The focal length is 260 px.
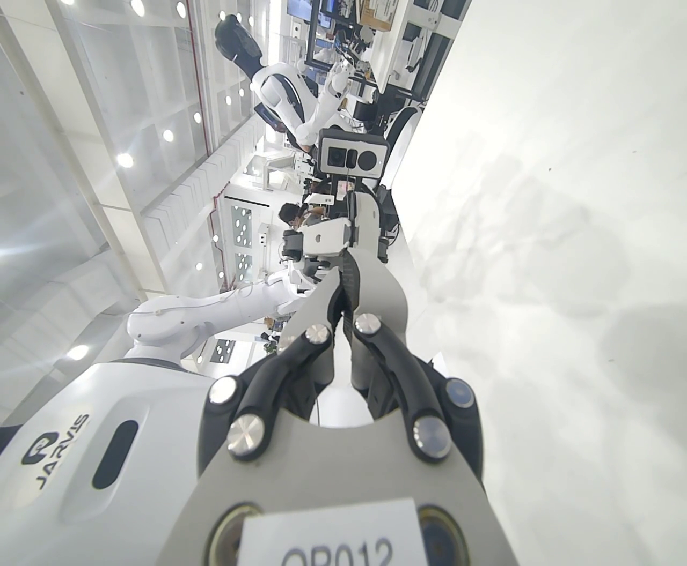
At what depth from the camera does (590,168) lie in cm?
16.3

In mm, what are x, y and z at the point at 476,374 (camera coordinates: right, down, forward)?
(118, 97, 222)

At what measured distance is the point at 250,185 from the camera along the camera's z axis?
18.508 feet

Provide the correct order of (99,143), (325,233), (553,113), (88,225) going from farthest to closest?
(88,225), (99,143), (553,113), (325,233)

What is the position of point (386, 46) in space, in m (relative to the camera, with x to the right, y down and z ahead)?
(0.190, -1.119, 1.216)

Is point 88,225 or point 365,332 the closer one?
point 365,332

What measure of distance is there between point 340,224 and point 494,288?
6.61 inches

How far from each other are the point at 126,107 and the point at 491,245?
17.346 ft

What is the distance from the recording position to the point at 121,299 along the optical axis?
452.9cm

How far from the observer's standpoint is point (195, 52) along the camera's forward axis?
422.1 cm

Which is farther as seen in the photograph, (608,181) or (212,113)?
(212,113)

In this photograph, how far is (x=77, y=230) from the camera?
351.2 centimetres

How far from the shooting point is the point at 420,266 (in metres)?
0.358

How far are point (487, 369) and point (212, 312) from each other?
0.539 meters

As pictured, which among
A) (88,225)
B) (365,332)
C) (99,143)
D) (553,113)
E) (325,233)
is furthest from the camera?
(88,225)

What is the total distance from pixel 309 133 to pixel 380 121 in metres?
1.552

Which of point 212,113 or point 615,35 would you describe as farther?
point 212,113

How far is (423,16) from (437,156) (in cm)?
118.2

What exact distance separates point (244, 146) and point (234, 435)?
6698 mm

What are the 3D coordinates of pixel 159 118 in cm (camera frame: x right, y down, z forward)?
(-321.5, -255.9, 405.4)

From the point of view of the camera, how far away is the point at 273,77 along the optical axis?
125.1cm

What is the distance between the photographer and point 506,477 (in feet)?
0.583

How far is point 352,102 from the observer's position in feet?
8.335
